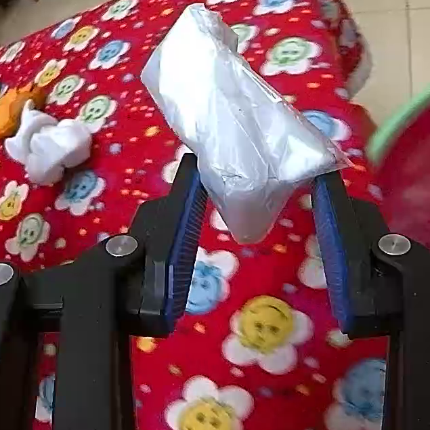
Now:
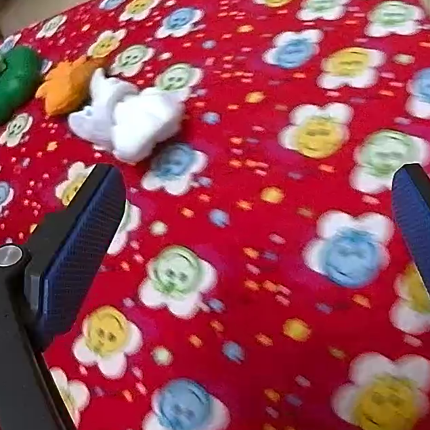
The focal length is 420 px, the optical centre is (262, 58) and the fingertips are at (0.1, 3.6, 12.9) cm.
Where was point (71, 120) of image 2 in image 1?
[6, 144]
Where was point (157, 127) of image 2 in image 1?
[63, 156]
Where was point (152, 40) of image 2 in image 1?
[84, 71]
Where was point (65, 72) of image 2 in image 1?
[10, 100]
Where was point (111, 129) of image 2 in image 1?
[27, 157]
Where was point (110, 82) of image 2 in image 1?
[32, 114]
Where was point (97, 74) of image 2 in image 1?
[26, 105]
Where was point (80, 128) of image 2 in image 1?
[12, 152]
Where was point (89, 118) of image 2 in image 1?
[15, 144]
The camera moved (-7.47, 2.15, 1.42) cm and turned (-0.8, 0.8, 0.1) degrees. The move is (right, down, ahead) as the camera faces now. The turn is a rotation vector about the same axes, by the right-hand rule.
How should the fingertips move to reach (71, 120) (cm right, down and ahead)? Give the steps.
Match in image 1: (6, 144)
Lens distortion: too large to triangulate
Depth: about 26.7 cm
Right of the camera: about -13.2 cm
Down from the camera: about 4.3 cm
Offset = (right, down, depth) - fingertips = (-13.2, 4.3, 26.7) - (0.1, 3.6, 12.9) = (-13.3, 0.7, 13.8) cm
Between the fingers? no
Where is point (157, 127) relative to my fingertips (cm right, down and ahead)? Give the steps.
Match in image 1: (63, 156)
Lens distortion: too large to triangulate
Depth: about 23.2 cm
Right of the camera: about -6.0 cm
Down from the camera: about 3.9 cm
Offset = (right, down, depth) - fingertips = (-6.0, 3.9, 23.2) - (0.1, 3.6, 12.9) = (-6.1, 0.3, 10.3) cm
Between the fingers? no
